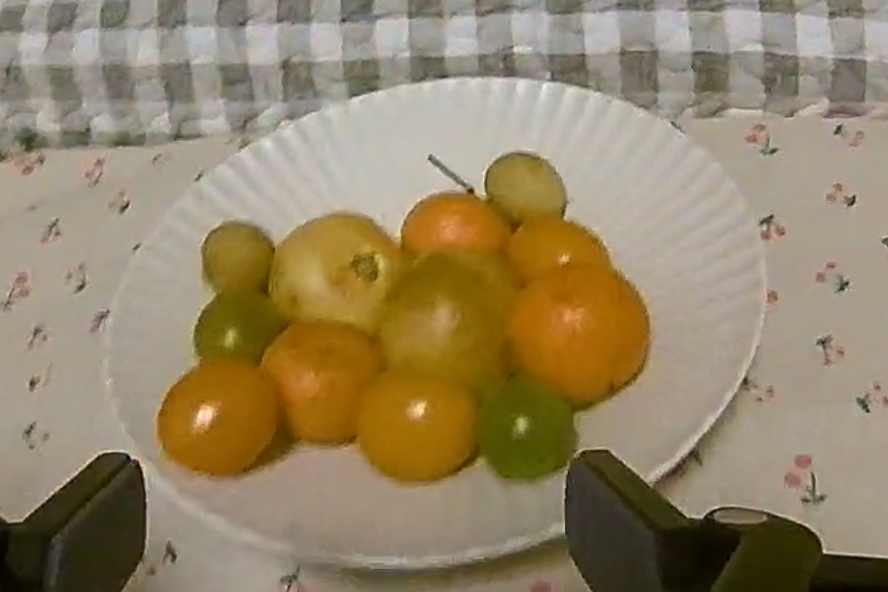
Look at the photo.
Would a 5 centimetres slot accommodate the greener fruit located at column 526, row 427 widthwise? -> Yep
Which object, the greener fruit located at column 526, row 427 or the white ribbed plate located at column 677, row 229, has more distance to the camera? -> I think the white ribbed plate.
